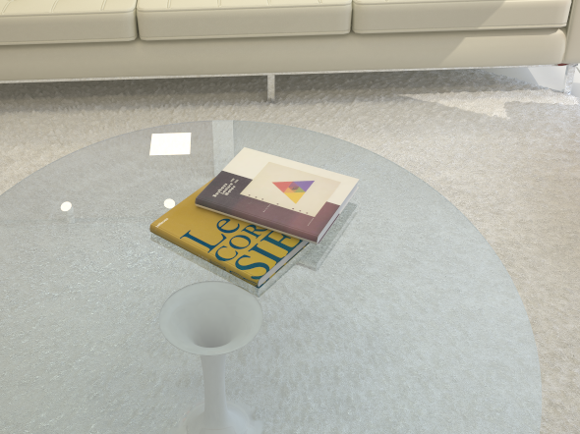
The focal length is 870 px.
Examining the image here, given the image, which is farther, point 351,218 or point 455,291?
point 351,218

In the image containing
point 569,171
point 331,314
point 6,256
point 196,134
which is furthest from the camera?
point 569,171

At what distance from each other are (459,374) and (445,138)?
5.02 ft

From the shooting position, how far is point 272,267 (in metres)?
1.96

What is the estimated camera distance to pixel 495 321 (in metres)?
1.88

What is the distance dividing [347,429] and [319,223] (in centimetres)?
54

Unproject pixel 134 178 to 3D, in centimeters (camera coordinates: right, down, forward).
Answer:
(-41, -10, 226)

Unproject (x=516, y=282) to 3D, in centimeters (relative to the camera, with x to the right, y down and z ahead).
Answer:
(64, 18, 257)

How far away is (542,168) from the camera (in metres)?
3.01

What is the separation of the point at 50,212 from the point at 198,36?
1181 millimetres

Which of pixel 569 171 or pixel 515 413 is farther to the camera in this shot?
pixel 569 171

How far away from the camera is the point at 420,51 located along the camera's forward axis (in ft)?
10.5

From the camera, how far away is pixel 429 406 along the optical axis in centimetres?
170

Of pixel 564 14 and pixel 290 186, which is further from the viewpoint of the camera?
pixel 564 14

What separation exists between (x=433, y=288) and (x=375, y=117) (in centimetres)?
142

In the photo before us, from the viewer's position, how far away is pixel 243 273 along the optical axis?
1945 mm

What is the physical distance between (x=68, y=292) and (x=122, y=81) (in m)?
1.73

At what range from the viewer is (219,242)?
2024mm

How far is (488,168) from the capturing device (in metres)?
3.02

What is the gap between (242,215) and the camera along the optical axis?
2.07 metres

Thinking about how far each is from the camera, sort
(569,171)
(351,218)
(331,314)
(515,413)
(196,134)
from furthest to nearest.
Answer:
(569,171) → (196,134) → (351,218) → (331,314) → (515,413)

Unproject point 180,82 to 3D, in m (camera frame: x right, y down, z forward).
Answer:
(-0.44, -0.54, 3.46)

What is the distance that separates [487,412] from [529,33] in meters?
1.90
